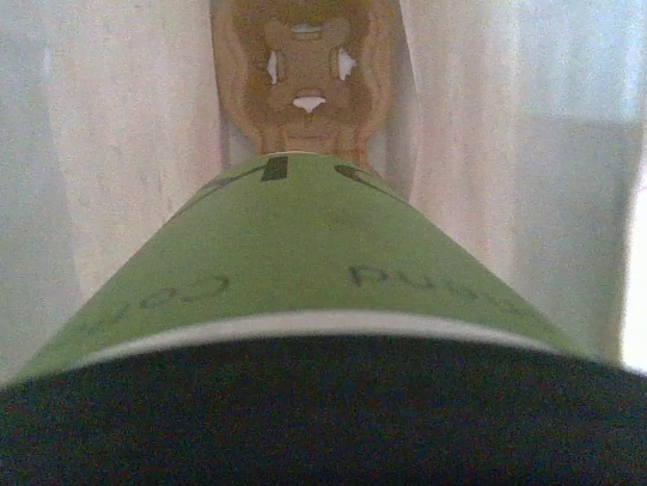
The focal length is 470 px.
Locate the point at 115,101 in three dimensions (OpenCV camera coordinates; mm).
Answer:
(-151, -103, 337)

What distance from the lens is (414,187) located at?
1.120ft

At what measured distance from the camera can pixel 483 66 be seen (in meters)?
0.322

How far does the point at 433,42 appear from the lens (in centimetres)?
31.7

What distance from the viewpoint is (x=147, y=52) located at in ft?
1.072

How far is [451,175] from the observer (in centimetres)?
34.0

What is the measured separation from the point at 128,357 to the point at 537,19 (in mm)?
353

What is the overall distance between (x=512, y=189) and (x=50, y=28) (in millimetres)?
351

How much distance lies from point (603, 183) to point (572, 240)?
4.6 centimetres

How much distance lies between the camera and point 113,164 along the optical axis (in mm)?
348

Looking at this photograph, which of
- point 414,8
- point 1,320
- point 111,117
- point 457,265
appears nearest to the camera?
point 457,265

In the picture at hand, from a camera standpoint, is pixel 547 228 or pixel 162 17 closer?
pixel 162 17

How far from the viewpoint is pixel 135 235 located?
14.03 inches

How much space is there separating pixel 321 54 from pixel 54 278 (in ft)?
0.876

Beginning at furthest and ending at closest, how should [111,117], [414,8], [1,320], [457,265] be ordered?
1. [1,320]
2. [111,117]
3. [414,8]
4. [457,265]

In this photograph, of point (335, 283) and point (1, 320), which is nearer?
point (335, 283)

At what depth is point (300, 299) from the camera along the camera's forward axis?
52mm

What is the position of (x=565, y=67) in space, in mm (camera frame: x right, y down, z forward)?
(167, -121, 323)

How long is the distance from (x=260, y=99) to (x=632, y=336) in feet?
1.107

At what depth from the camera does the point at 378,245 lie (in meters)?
0.067

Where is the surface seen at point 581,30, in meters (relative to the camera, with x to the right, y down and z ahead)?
(0.175, -0.144, 0.316)

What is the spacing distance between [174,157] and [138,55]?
7.4 centimetres

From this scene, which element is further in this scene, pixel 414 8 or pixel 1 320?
pixel 1 320
